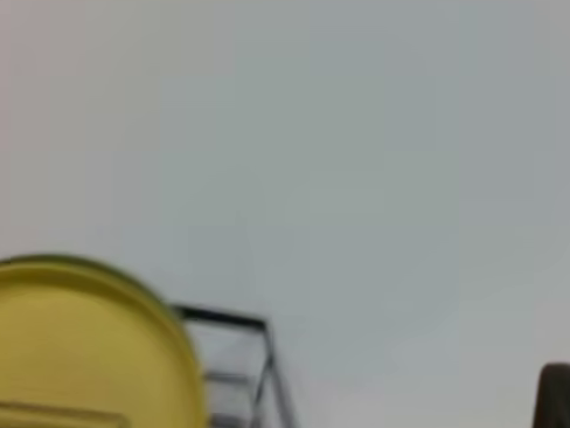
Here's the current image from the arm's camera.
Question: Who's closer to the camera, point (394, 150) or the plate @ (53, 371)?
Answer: plate @ (53, 371)

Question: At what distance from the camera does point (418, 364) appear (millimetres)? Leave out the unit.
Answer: 580

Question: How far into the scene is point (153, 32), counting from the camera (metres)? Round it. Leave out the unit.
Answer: 0.50

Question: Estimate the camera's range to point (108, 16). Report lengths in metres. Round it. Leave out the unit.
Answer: 0.49

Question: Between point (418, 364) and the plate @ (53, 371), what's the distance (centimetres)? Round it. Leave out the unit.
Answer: 29

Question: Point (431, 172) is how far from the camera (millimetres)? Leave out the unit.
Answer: 540

